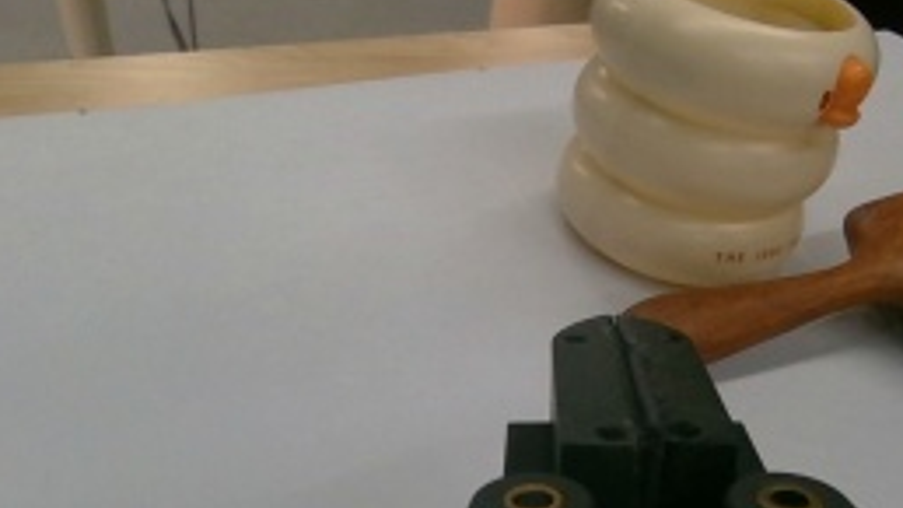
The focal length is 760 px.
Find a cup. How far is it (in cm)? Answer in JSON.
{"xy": [712, 117], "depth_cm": 25.1}
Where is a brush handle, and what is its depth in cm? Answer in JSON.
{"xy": [747, 303], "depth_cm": 26.3}
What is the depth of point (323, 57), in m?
0.45
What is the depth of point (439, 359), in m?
0.25
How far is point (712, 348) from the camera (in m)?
0.26
